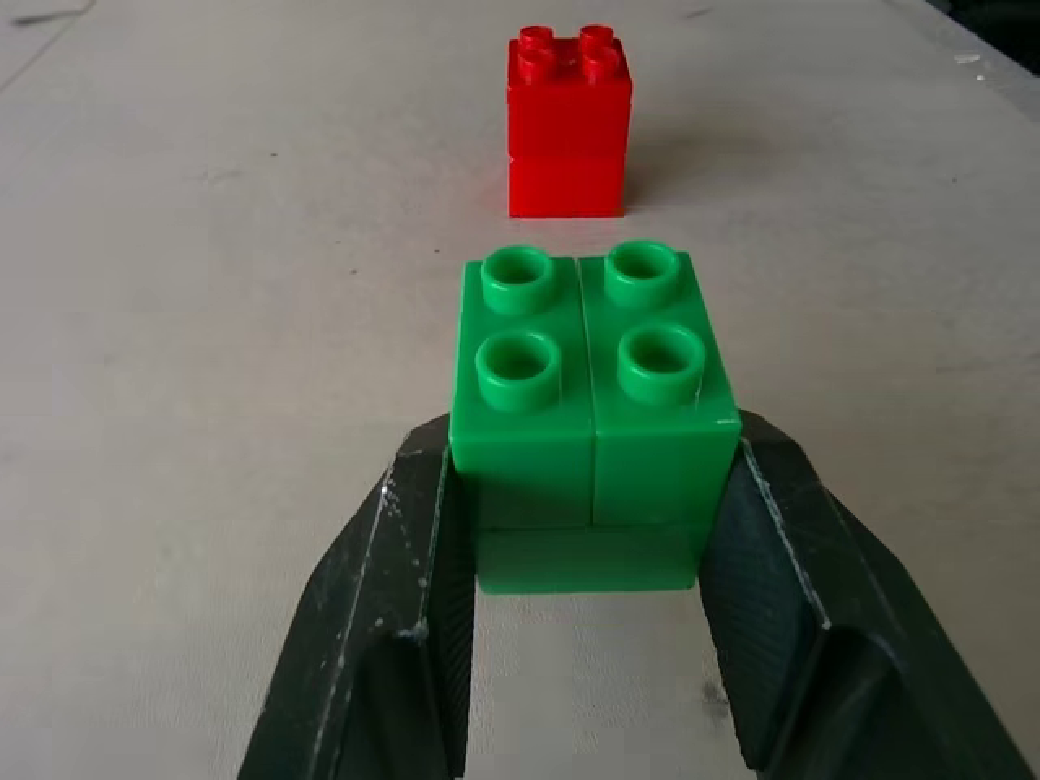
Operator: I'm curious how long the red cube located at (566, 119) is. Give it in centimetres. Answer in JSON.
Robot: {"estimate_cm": 4.9}
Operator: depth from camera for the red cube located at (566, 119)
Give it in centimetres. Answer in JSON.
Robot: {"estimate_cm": 16.8}
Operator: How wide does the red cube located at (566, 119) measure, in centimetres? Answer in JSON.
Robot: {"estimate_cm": 3.2}
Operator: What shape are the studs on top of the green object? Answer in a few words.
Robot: Short, hollow cylinders
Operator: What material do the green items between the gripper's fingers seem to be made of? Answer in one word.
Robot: Plastic
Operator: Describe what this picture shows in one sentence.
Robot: A dark gripper holds a block of green toy bricks above a pale grey surface, with a stack of red toy bricks standing behind it.
